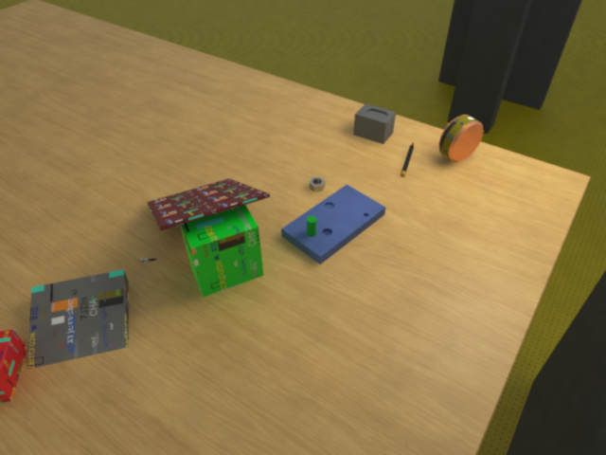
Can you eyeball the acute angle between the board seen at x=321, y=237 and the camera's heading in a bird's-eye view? 46°
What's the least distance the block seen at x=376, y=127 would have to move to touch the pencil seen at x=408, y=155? 0.050 m
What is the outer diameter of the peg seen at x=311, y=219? 0.015 m
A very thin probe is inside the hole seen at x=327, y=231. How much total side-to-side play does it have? 0.016 m
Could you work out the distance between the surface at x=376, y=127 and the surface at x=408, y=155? 0.088 m
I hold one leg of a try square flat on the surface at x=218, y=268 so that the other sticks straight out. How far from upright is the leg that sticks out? 90°
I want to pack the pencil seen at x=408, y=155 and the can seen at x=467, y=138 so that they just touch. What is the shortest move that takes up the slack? 0.052 m
